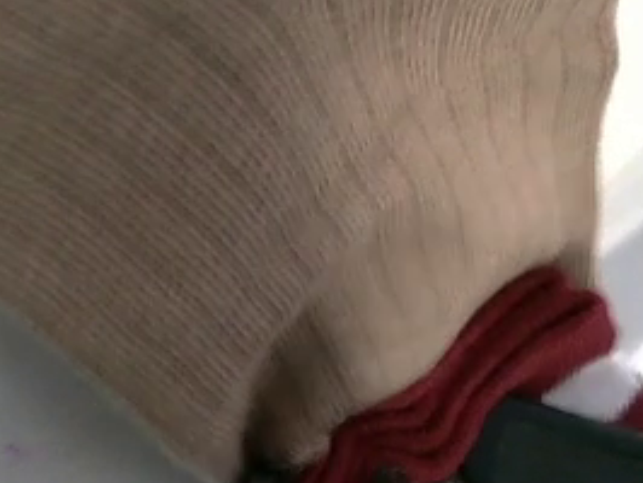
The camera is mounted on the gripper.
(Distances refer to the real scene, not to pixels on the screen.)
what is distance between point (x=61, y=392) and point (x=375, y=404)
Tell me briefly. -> Looks like 4.8 cm.
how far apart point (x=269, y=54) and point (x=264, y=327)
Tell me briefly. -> Around 3.2 cm, point to point.
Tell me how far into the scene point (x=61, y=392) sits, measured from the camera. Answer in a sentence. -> It's 11.0 cm away.
